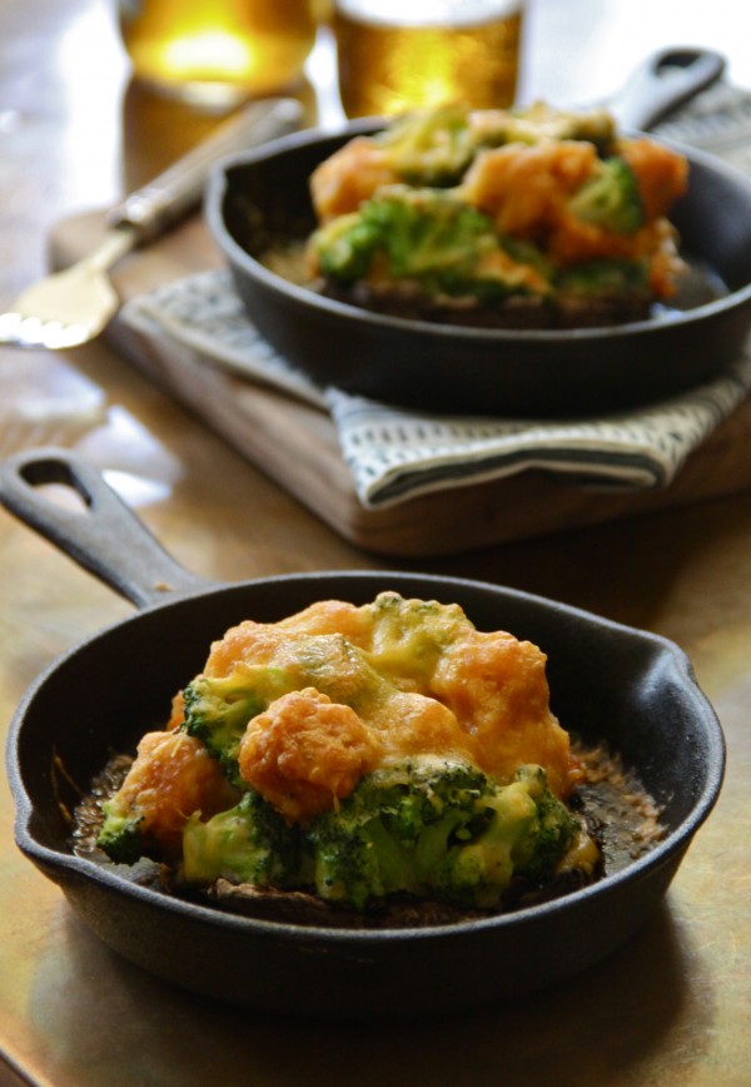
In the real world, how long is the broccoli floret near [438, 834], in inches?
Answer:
I make the broccoli floret near [438, 834] about 2.0 in.
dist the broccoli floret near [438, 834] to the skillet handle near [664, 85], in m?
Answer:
Estimated: 0.472 m.
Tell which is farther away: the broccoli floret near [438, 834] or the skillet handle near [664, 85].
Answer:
The skillet handle, it's more distant.
